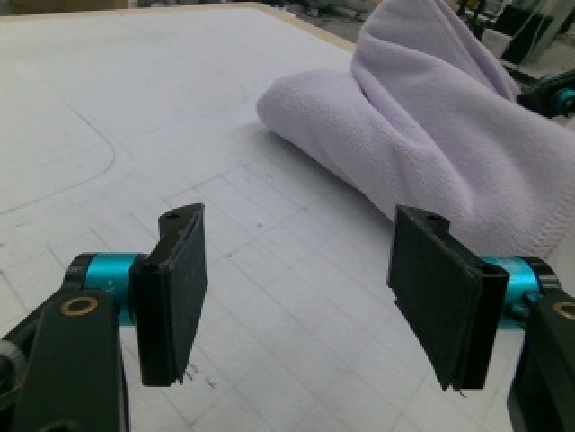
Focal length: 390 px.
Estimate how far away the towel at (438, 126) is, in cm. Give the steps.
Real size ~ 15.2 cm
Opposite edges: (353, 62), (571, 225)
Size in the image = sqrt((571 - 353)**2 + (225 - 62)**2) = 272 px
Depth = focal length * real size / size in the image = 390 * 15.2 / 272 = 21.8 cm
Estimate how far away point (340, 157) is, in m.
0.221
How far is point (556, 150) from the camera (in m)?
0.178
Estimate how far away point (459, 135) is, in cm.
20.3
